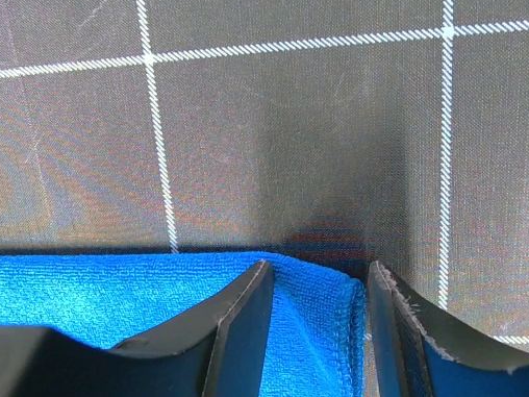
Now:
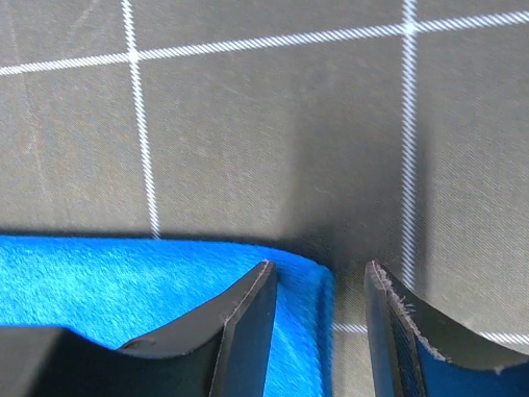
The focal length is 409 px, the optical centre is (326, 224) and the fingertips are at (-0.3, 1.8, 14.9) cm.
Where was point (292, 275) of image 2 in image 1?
[323, 288]
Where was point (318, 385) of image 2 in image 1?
out of view
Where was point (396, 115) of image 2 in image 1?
[433, 120]
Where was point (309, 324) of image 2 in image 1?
[342, 339]
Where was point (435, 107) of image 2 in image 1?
[472, 112]
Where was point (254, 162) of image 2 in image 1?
[282, 169]
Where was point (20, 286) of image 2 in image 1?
[22, 309]
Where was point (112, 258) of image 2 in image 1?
[129, 276]
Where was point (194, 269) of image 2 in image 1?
[223, 281]
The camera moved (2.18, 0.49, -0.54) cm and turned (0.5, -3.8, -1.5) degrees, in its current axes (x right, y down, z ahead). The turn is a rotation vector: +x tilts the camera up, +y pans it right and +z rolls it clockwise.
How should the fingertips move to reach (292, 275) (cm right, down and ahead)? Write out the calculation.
Same point in image 1: (323, 288)
Lens distortion: small
Corrected for the turn = (323, 288) rotated by (-0.5, 3.8, 1.5) degrees = (348, 292)
Shift in x = 348 - 292 = 56 px
Pixels from centre = 348 - 326 = 22 px
Depth = (focal length × move right - pixels from centre × move ahead) / shift = (409 × 2.18 - 22 × (-0.54)) / 56 = (891.62 - (-11.88)) / 56 = 903.5 / 56 = 16.1 cm
Right of the camera = (x - centre x) × depth / focal length = (292 - 326) × 16.1 / 409 = -1.3 cm
Down from the camera = (y - centre y) × depth / focal length = (275 - 224) × 16.1 / 409 = 2.0 cm
From the fingertips = (right, down, depth) - fingertips = (-1.3, 2.0, 16.1) - (-0.3, 1.8, 14.9) = (-1.0, 0.2, 1.2) cm
Between the fingers? maybe
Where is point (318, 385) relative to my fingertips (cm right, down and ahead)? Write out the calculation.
Same point in image 1: out of view, so can't triangulate
Depth by eye ≈ 16.3 cm
Right of the camera = (x - centre x) × depth / focal length = (318 - 326) × 16.3 / 409 = -0.3 cm
Down from the camera = (y - centre y) × depth / focal length = (385 - 224) × 16.3 / 409 = 6.4 cm
From the fingertips = (right, down, depth) - fingertips = (-0.3, 6.4, 16.3) - (-0.3, 1.8, 14.9) = (0.0, 4.6, 1.4) cm
Between the fingers? no
